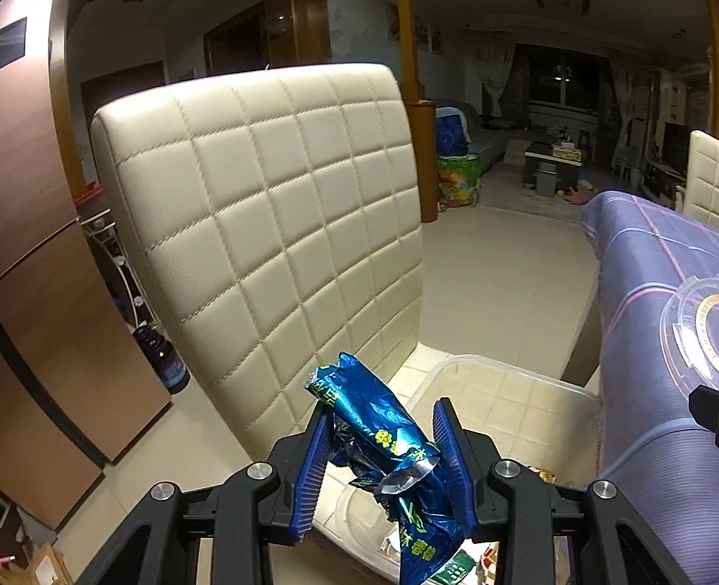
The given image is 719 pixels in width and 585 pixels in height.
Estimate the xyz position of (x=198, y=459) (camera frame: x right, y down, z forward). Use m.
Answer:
(-0.559, 0.548, 0.927)

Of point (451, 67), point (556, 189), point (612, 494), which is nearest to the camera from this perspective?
point (612, 494)

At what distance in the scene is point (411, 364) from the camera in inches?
23.71

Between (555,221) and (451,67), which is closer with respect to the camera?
(555,221)

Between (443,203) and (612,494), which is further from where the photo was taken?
(443,203)

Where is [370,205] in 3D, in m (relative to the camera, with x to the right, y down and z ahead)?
(0.013, -0.109, 0.406)

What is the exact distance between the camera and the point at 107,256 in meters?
1.204

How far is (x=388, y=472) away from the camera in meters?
0.098

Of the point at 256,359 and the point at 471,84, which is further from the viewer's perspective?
the point at 471,84

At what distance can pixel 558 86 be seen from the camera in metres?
4.223

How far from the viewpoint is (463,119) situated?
2452 millimetres

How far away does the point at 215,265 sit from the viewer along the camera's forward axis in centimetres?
24.6

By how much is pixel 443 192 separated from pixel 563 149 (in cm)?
148.7

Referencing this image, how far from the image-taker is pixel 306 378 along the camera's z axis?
1.216 ft

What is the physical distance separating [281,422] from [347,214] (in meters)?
0.247

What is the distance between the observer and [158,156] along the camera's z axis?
0.632 ft

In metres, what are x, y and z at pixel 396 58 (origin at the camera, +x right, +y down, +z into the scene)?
(0.253, -1.893, 2.172)

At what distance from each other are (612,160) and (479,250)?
14.843ft

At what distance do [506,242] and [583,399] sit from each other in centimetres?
190.6

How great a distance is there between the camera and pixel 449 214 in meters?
2.451

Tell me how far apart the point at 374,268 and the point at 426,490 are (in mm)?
359

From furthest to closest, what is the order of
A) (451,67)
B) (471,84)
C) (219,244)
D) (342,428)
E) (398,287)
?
1. (471,84)
2. (451,67)
3. (398,287)
4. (219,244)
5. (342,428)

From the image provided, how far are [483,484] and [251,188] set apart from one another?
276 millimetres
